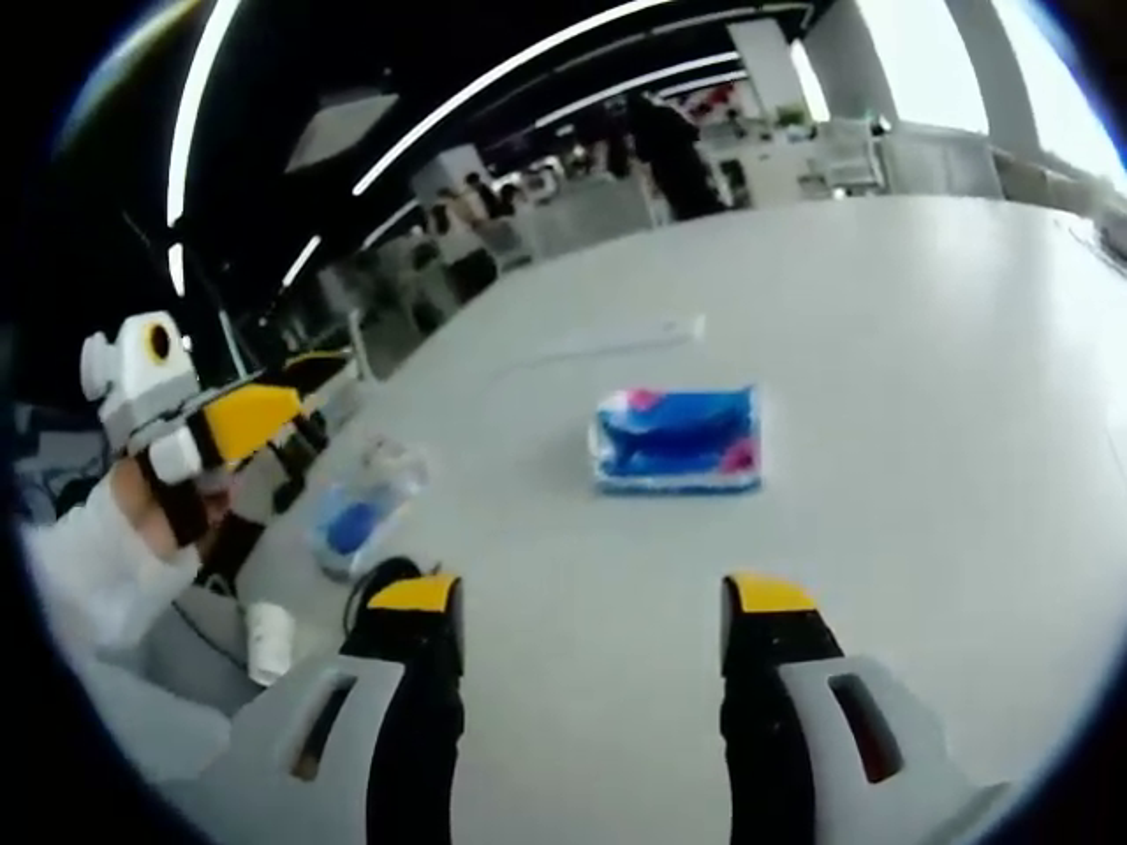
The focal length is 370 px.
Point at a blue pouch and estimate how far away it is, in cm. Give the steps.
Position in the image: (655, 440)
Opposite edges: (588, 442), (757, 440)
Span in pixels = sqrt((757 - 588)^2 + (442 - 440)^2) = 169 px
Physical span ≈ 13.2 cm
Distance from the camera = focal length * physical span / span in pixels = 370 * 13.2 / 169 = 28.9 cm
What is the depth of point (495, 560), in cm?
27.7
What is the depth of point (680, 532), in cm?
23.4
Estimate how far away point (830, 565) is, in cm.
16.8
